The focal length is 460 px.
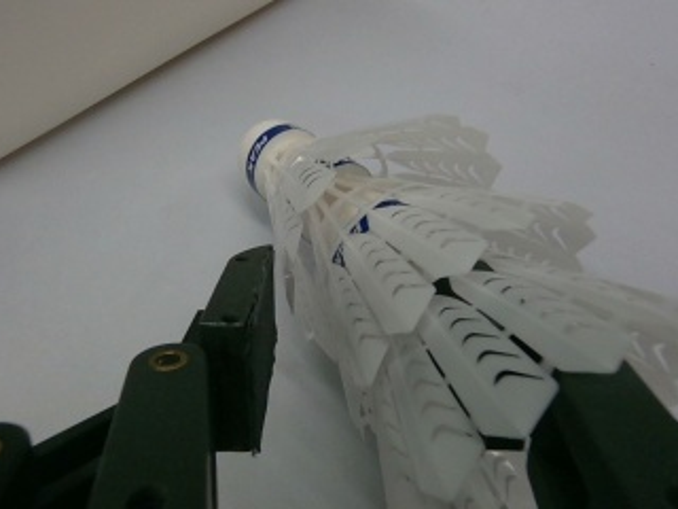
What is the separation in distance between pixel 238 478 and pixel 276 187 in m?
0.073

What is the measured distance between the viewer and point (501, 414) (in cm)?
6.3

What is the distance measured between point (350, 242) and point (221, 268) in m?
0.071

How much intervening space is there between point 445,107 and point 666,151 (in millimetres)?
81

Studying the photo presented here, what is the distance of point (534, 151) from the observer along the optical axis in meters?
0.174

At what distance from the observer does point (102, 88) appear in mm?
181

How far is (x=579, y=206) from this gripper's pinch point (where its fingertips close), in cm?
9.1

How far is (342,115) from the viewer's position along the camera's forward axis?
187 mm

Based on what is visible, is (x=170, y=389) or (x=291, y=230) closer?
(x=170, y=389)

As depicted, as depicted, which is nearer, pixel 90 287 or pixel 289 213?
pixel 289 213

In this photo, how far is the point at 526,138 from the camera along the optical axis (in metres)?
0.178

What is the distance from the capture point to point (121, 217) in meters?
0.155

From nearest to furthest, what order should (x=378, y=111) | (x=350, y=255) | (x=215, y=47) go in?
(x=350, y=255), (x=378, y=111), (x=215, y=47)

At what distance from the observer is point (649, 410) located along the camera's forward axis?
0.058 meters

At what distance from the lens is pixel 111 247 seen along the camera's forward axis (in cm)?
14.7

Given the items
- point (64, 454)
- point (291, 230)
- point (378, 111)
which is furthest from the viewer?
point (378, 111)

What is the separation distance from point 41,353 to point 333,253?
9.6 centimetres

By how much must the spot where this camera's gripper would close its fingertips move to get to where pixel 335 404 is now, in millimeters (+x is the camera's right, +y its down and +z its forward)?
(-3, 32, 5)

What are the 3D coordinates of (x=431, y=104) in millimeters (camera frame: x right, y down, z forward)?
(38, -61, 191)

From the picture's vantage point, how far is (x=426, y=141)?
17.7cm

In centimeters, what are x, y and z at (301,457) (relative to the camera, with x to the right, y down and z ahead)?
(-0.9, 4.9, 11.0)

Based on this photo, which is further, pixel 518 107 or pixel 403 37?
pixel 403 37

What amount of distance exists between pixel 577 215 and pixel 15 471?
0.517ft

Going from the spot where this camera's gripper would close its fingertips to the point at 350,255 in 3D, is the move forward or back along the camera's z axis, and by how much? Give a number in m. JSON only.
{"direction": "back", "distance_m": 0.030}

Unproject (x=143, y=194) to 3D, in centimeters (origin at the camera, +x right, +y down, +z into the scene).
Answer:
(-7.1, -2.2, 16.2)

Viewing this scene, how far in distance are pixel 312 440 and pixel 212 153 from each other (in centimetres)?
11.2

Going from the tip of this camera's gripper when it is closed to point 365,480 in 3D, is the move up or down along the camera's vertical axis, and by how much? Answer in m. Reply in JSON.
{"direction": "down", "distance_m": 0.046}
